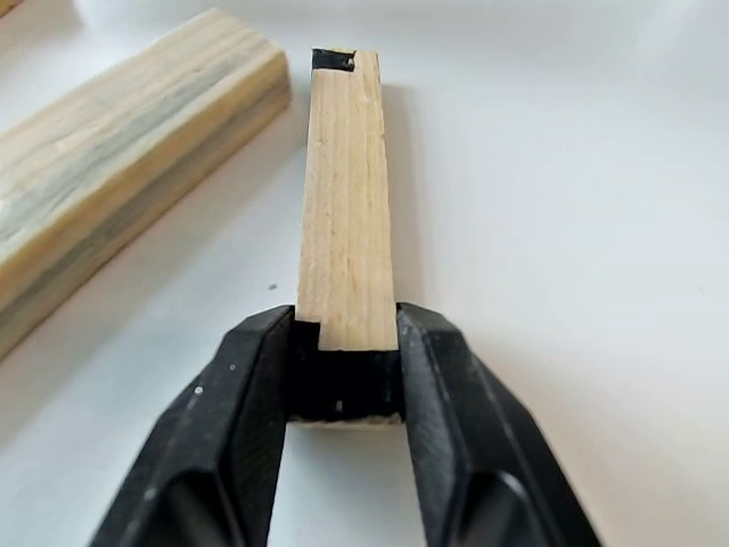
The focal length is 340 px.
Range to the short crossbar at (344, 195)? Estimated at 11.4 cm.
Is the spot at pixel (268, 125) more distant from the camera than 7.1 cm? Yes
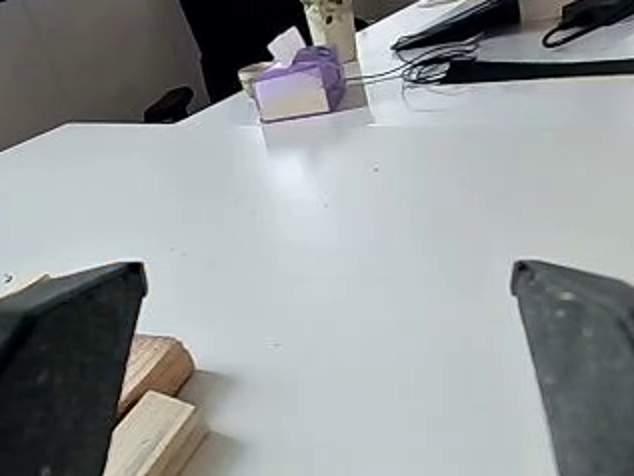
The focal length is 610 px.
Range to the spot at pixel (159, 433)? Estimated at 29.0 cm.
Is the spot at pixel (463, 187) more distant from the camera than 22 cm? Yes
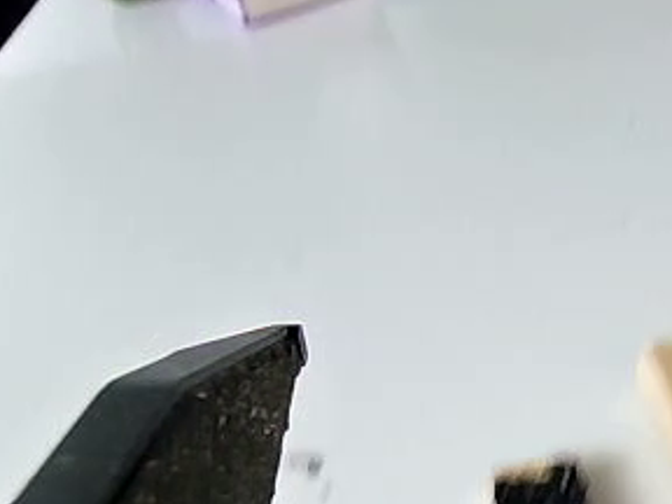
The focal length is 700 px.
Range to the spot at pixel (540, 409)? Estimated at 20.4 cm.
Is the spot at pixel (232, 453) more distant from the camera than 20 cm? No
